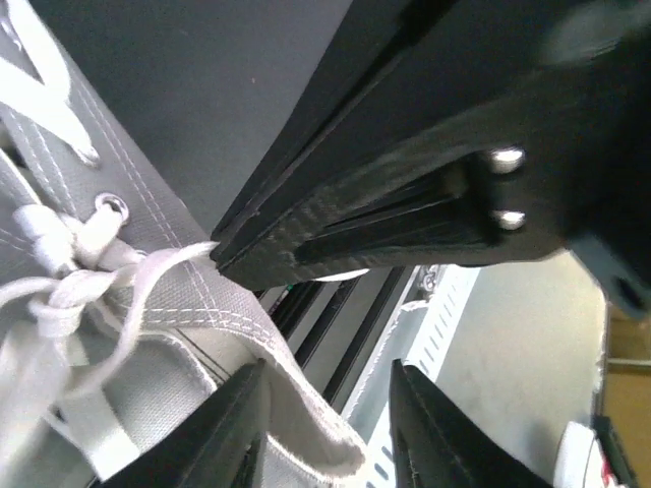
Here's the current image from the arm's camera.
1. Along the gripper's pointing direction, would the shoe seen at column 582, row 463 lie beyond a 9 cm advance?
Yes.
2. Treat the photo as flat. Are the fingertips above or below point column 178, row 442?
Above.
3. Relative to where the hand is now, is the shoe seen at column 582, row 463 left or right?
right
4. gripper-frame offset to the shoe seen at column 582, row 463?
25.1 cm to the right, 29.2 cm down, 19.3 cm forward.
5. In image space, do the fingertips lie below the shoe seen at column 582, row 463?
No.
